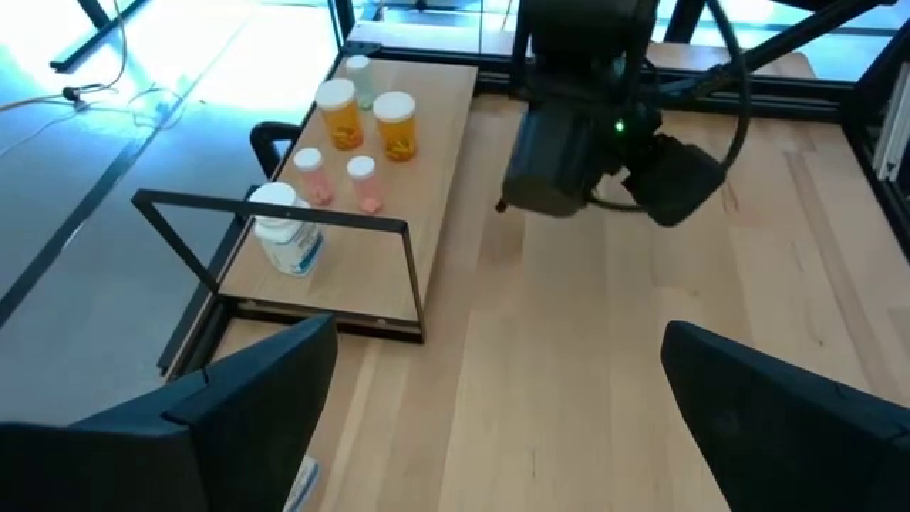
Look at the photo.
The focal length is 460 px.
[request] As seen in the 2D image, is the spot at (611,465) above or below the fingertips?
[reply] In the 2D image, the spot at (611,465) is below the fingertips.
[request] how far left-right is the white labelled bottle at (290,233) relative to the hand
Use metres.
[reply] Best guess: 0.158 m to the left.
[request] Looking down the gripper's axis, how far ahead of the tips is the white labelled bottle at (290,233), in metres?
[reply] Something like 0.287 m.
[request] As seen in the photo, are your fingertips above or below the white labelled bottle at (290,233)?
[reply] The fingertips appear below the white labelled bottle at (290,233) in the photo.
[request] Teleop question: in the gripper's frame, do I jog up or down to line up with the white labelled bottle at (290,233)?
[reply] Move the gripper down.
